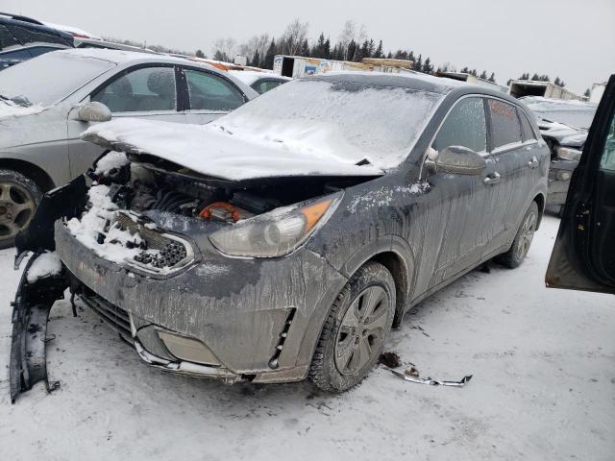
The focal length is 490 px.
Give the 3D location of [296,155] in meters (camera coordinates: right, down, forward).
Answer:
(-0.06, -0.41, 2.65)

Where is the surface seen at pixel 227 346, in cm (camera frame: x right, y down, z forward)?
(-33, 48, 201)

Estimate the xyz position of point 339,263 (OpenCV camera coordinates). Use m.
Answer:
(0.15, 0.15, 2.21)

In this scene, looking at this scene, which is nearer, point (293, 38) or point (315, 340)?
point (315, 340)

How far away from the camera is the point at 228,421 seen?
2.29 metres

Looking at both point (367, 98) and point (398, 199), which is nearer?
point (398, 199)

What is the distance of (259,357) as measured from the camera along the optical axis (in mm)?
2078

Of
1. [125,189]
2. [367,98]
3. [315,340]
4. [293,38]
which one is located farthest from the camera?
[293,38]

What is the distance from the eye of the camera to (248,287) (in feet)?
6.49

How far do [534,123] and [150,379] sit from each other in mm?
4053

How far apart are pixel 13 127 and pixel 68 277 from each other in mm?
1599

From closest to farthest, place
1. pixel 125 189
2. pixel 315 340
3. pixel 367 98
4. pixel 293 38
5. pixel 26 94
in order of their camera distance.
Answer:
pixel 315 340 → pixel 125 189 → pixel 367 98 → pixel 26 94 → pixel 293 38

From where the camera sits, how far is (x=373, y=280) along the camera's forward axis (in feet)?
8.05

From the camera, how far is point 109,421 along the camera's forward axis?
2184 millimetres

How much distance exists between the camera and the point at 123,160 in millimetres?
2980

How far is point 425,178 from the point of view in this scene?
2807 mm

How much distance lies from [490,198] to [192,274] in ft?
7.98

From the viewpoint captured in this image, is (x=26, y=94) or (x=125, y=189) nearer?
(x=125, y=189)

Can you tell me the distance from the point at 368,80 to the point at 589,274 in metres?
1.94

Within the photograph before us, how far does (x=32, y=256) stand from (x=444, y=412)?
8.15 ft

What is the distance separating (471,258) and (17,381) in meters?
2.94

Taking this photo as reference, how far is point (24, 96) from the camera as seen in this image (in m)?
4.04

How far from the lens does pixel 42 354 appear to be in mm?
2443
